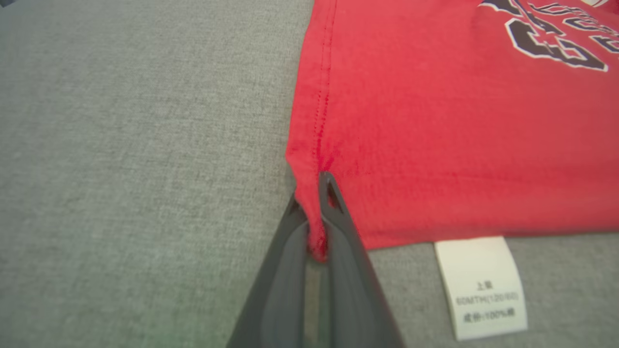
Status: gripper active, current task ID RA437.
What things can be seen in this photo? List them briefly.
Red garment, white tag, dark gripper, grey surface
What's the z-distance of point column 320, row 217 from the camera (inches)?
3
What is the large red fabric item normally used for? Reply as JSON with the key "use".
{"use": "wearing as clothing"}
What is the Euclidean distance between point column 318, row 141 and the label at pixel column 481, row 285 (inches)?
3
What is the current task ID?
RA437
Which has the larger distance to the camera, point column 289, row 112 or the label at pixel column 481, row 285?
point column 289, row 112
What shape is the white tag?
The white tag is roughly rectangular.
